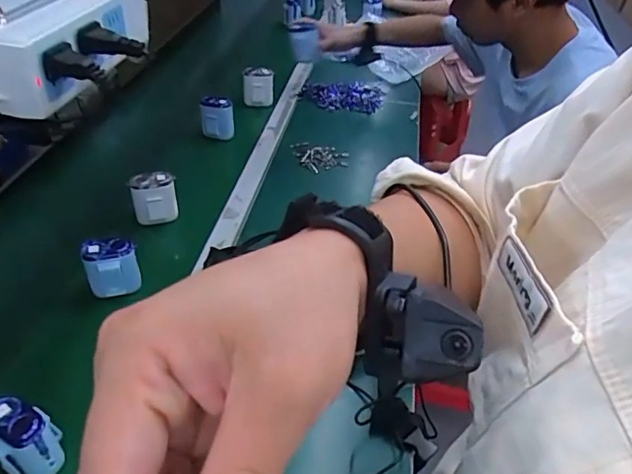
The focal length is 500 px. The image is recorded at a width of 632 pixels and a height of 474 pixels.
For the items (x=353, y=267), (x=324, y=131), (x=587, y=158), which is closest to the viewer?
(x=353, y=267)

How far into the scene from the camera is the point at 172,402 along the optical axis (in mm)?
136

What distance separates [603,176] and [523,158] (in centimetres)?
7.9

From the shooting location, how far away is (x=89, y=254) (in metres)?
0.693

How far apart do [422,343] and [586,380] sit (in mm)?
52

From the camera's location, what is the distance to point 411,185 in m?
0.323

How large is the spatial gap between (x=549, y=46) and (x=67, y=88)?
0.940 m

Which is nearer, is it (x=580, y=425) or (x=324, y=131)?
(x=580, y=425)

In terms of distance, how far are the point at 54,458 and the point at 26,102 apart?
15.33 inches

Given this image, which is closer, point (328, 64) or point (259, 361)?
point (259, 361)

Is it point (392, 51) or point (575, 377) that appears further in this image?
point (392, 51)

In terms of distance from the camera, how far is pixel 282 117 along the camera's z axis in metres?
1.211

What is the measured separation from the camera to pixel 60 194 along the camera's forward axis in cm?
96.1

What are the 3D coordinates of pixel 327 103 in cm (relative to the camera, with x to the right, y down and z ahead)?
(2.8, -32.8, 123.9)

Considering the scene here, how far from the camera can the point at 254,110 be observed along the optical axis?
4.033 feet

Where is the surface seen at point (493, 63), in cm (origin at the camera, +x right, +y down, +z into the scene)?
(37.7, -36.8, 107.2)

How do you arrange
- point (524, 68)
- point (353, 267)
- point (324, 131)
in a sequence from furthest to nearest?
point (324, 131) → point (524, 68) → point (353, 267)

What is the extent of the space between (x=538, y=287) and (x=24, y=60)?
31.9cm

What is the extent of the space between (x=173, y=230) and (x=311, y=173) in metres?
0.297

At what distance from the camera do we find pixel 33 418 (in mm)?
508

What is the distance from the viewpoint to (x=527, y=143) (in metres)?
0.291

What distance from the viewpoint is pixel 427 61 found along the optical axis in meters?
1.478

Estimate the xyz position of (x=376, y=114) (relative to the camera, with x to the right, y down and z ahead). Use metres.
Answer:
(0.149, -0.304, 1.249)
